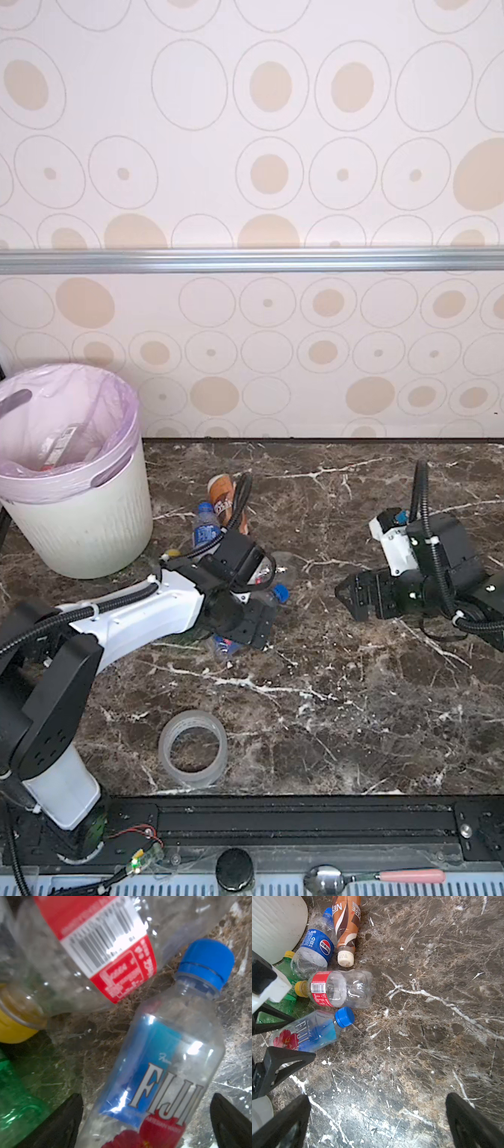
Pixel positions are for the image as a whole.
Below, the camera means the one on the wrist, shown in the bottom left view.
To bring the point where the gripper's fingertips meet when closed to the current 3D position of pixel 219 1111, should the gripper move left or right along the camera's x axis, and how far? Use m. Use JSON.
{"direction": "right", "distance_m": 0.041}

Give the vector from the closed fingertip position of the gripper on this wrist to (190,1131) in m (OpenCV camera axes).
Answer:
(0.050, 0.048, 0.035)

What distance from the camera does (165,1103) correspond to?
7.0 centimetres

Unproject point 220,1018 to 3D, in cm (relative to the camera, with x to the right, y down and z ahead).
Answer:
(8.5, -0.3, 11.5)

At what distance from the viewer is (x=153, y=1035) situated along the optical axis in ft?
0.223

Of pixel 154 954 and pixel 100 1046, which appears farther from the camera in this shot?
pixel 100 1046

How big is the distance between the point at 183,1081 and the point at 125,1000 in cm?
7.4

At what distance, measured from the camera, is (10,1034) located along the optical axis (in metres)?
0.086

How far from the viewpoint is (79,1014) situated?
12.3 centimetres

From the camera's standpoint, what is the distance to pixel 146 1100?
7.0cm

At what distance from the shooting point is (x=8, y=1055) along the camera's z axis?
131 mm

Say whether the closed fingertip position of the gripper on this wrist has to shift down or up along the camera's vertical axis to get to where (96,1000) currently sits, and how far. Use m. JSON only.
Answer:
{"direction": "up", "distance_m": 0.061}

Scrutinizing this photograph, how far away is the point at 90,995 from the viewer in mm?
71

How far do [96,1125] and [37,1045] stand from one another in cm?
8.3

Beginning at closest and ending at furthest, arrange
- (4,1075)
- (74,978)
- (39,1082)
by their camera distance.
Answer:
(74,978) → (4,1075) → (39,1082)

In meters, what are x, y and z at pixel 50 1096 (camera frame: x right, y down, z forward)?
(-0.063, 0.060, 0.132)

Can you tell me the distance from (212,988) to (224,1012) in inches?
2.16

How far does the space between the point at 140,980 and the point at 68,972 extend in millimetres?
35

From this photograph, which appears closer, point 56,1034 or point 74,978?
point 74,978

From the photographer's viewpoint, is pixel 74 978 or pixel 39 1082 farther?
pixel 39 1082

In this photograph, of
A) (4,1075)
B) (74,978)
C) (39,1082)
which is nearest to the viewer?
(74,978)

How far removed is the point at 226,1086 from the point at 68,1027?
0.151m

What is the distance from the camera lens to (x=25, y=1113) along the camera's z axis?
0.113 meters

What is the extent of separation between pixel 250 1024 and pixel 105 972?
0.134 meters

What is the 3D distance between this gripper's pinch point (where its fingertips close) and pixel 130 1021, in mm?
59

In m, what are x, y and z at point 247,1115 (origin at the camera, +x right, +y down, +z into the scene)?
(0.120, 0.087, 0.123)

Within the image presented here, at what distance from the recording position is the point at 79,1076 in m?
0.129
